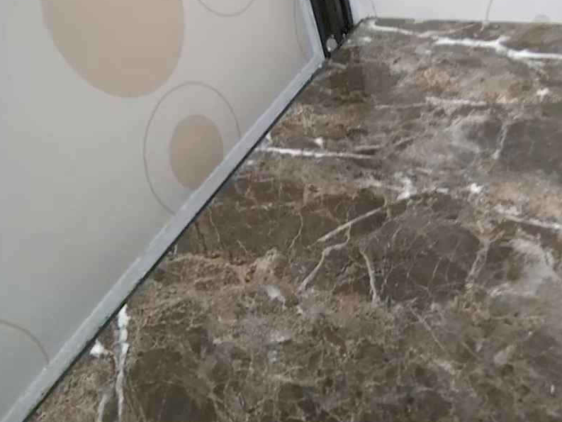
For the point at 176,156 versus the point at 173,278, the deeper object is the point at 176,156.
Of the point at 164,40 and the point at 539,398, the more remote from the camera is the point at 164,40.
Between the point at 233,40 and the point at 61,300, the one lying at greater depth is the point at 233,40.
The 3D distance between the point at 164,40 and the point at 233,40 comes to 7.2 centimeters.
